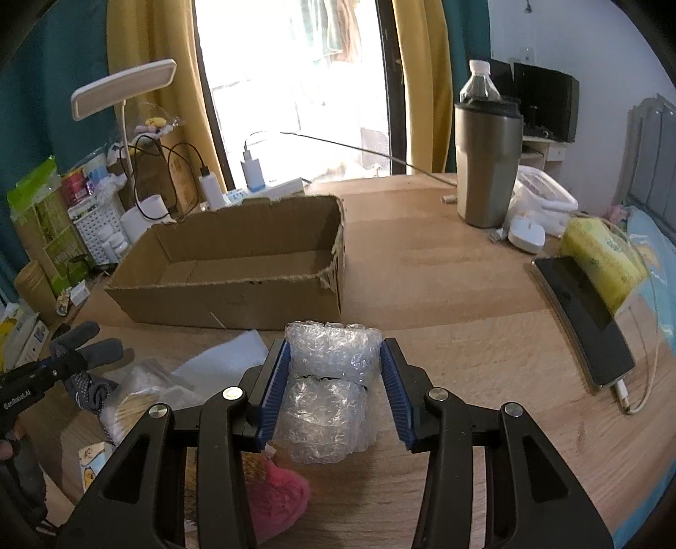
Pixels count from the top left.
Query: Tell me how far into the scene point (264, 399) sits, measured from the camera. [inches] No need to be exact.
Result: 3 in.
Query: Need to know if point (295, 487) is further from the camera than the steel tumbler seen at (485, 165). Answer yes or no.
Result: no
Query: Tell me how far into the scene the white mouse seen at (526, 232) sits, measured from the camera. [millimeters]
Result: Its depth is about 245 mm.
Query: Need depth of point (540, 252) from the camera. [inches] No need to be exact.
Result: About 9 in.
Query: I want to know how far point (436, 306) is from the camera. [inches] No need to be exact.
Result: Around 9 in.
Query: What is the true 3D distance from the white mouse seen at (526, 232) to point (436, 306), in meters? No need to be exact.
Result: My estimate is 0.16 m.
